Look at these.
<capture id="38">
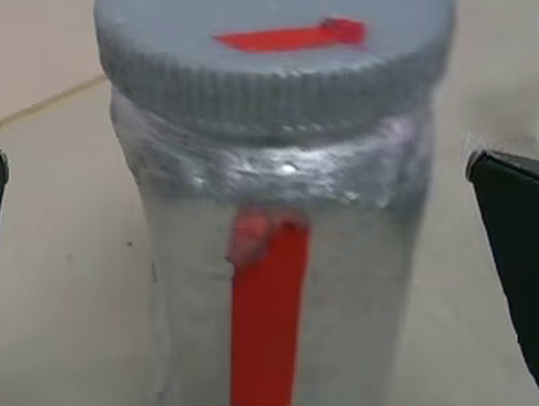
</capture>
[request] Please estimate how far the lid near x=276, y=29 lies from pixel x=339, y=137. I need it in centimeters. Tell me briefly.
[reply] approx 1.5 cm
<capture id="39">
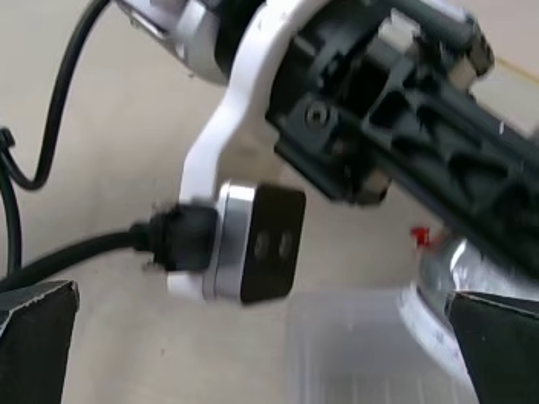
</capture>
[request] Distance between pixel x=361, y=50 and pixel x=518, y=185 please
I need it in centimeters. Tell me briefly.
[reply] About 5.2 cm, straight-line.
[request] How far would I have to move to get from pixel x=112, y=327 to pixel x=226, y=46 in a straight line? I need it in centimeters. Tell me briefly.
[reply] Estimated: 14.9 cm.
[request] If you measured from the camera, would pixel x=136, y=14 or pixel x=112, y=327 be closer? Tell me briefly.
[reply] It's pixel x=136, y=14.
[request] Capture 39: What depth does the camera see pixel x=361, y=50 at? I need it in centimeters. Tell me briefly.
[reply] It's 16.3 cm away.
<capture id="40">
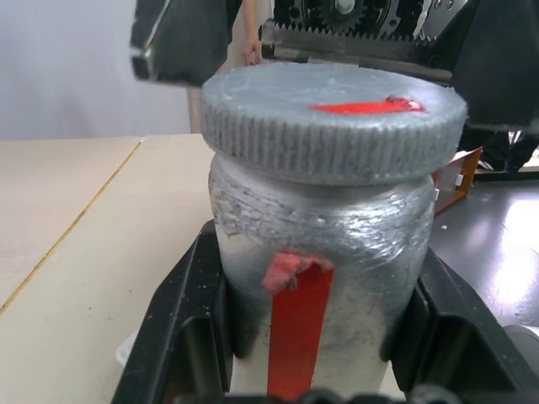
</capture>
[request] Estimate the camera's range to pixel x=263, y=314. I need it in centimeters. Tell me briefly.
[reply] Looks like 6.3 cm.
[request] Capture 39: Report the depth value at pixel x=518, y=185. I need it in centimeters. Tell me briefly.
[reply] It's roughly 14.3 cm from the lens.
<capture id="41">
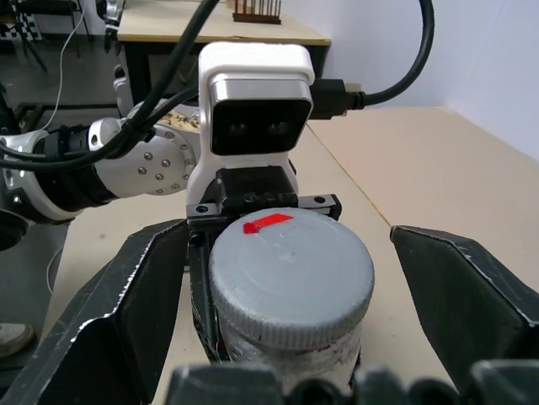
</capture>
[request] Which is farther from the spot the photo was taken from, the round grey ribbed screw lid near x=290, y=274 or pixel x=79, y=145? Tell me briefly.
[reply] Pixel x=79, y=145, it's more distant.
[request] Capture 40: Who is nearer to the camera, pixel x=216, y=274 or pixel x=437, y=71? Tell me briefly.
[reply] Pretty sure it's pixel x=216, y=274.
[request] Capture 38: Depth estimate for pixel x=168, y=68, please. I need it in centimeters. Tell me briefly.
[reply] Its depth is about 7.8 cm.
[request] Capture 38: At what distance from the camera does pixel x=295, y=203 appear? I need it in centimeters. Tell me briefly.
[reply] It's roughly 8.7 cm from the lens.
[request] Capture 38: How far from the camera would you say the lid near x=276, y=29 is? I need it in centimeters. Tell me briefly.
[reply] The camera is 8.2 cm from the lid near x=276, y=29.
